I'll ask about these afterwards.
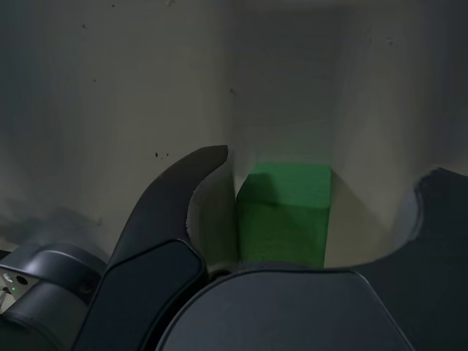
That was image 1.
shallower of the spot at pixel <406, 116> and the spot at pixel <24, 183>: the spot at pixel <406, 116>
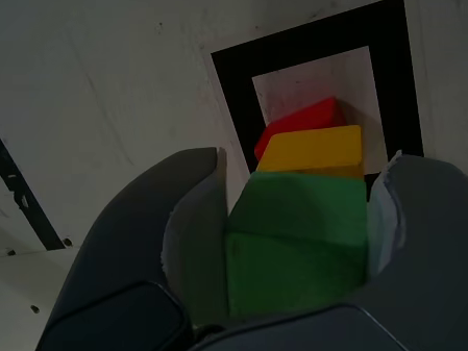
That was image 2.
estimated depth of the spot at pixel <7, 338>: 0.409 m
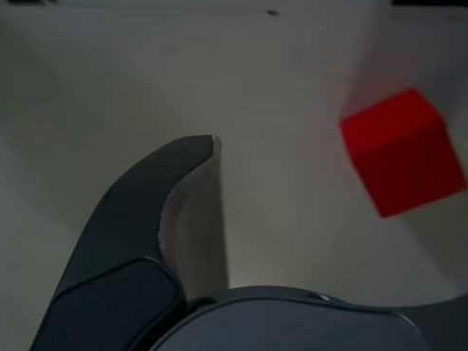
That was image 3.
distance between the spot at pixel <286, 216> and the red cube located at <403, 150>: 0.092 m
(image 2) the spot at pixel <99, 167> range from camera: 0.277 m
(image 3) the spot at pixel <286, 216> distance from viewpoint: 0.241 m
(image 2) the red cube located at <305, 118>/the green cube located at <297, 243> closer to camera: the green cube
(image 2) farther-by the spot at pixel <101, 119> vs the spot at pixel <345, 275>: 0.158 m
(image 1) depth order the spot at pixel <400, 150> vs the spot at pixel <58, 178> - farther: the spot at pixel <58, 178>
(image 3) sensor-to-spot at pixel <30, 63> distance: 0.202 m
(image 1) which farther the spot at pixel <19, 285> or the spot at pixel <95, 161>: the spot at pixel <19, 285>
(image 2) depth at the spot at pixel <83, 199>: 0.294 m
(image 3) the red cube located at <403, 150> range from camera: 0.168 m
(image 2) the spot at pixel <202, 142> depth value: 0.250 m
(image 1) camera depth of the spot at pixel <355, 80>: 0.125 m
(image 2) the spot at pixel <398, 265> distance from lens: 0.067 m
